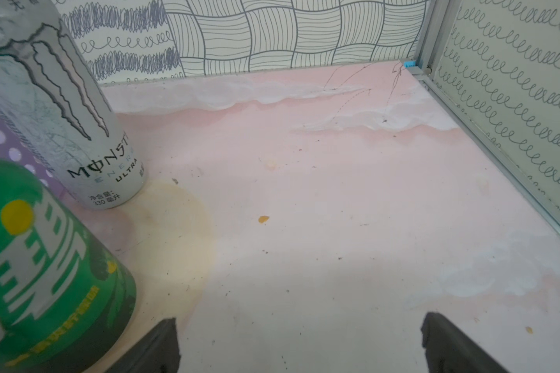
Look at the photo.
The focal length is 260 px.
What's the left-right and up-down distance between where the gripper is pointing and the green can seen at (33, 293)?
Left: 0.106 m / up: 0.004 m

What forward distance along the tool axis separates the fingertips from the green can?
0.011 m

